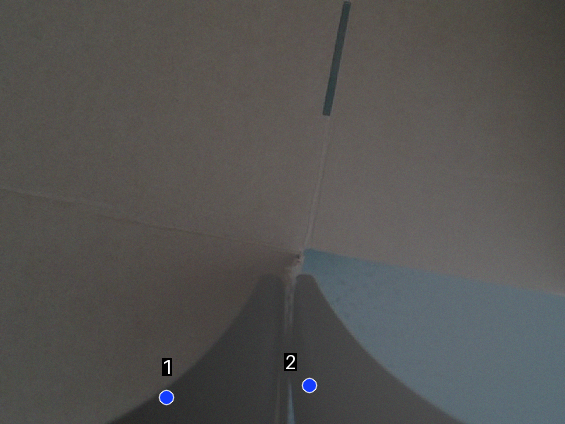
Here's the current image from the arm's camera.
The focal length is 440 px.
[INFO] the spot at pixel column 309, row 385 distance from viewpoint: 71 millimetres
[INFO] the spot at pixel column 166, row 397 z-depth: 65 millimetres
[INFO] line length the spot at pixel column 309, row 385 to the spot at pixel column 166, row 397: 22 millimetres
